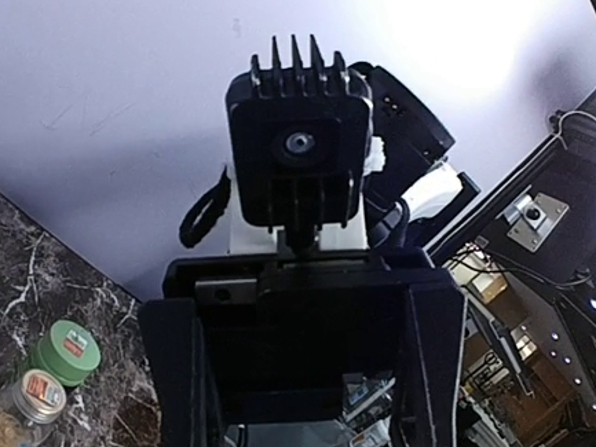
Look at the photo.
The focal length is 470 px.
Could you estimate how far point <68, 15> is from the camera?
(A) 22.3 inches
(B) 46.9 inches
(A) 22.3 inches

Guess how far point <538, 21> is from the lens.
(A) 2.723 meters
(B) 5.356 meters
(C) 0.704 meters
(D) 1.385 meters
(C) 0.704 meters

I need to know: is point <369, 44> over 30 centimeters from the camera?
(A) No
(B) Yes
(B) Yes

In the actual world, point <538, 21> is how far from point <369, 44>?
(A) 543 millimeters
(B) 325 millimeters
(B) 325 millimeters

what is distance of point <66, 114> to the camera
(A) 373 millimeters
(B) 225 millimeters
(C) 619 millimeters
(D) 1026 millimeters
(C) 619 millimeters

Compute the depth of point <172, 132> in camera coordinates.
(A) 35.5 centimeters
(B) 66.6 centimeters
(B) 66.6 centimeters

